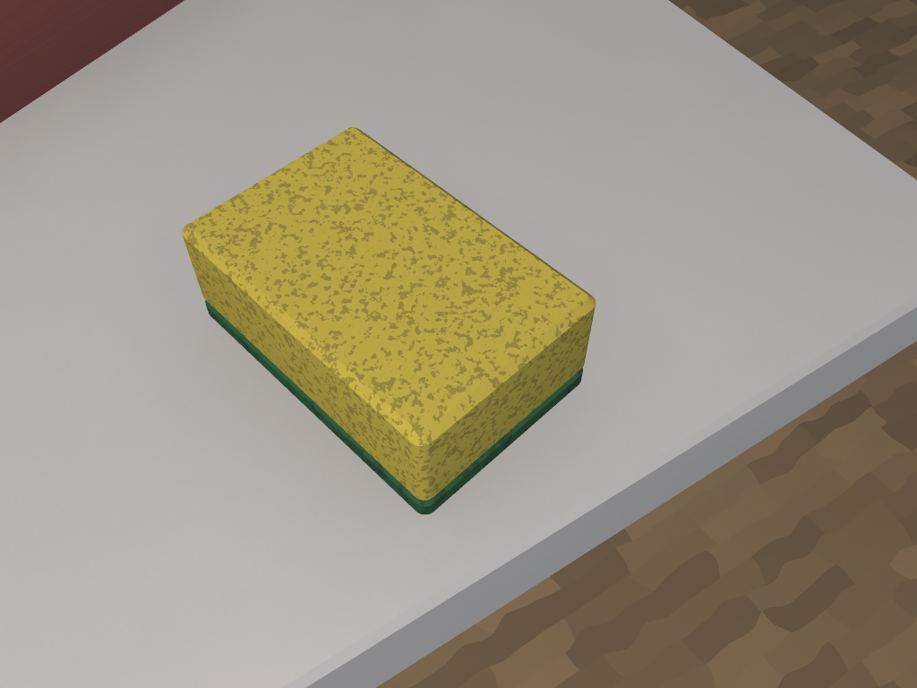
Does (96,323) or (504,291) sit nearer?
(504,291)

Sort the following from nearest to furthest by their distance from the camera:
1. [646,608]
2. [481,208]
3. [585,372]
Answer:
[585,372], [481,208], [646,608]

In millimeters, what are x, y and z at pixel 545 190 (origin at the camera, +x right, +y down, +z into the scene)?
(26, -46, 273)

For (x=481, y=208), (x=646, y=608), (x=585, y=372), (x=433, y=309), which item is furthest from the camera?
(x=646, y=608)

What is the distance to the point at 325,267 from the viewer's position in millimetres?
210

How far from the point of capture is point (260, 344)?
0.732 feet

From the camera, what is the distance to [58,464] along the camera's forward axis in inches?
8.51

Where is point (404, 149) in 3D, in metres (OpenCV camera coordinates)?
(-0.017, -0.060, 0.284)

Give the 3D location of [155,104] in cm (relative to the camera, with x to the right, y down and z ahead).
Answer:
(-9.8, -7.7, 29.7)

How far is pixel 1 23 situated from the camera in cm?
27.6

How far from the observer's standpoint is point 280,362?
0.219 m

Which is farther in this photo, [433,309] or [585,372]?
[585,372]

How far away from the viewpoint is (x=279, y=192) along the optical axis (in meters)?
0.225

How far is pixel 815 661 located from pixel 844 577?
0.310 ft

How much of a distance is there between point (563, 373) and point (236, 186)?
120 millimetres

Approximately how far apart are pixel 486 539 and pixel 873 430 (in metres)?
0.910

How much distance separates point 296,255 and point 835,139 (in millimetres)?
178

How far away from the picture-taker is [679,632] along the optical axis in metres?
0.862

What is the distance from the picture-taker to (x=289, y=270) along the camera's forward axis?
0.687 ft

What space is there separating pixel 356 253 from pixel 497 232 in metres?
0.033

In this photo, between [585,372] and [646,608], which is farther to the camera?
[646,608]

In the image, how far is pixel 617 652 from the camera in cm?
85.0

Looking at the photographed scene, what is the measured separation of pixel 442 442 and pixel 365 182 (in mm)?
74
